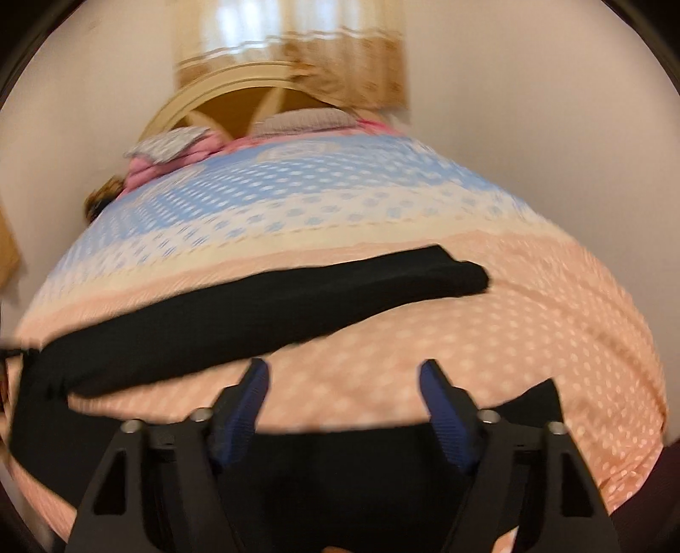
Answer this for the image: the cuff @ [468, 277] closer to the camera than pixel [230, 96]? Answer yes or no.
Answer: Yes
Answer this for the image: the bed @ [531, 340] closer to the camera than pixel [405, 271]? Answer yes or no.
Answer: Yes
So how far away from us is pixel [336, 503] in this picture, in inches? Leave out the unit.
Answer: 5.1
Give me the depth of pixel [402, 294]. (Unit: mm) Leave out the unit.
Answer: 257
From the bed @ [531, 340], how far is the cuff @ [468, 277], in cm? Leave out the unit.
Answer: 10.0
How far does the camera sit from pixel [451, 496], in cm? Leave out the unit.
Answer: 12.2
